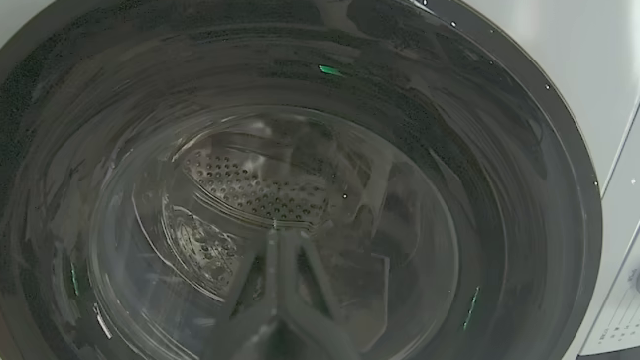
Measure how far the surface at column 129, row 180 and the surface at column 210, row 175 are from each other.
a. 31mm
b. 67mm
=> b. 67mm
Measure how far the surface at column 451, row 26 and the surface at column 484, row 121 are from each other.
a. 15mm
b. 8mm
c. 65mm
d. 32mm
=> c. 65mm
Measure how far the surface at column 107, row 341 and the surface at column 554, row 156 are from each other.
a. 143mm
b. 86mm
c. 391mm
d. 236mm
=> c. 391mm
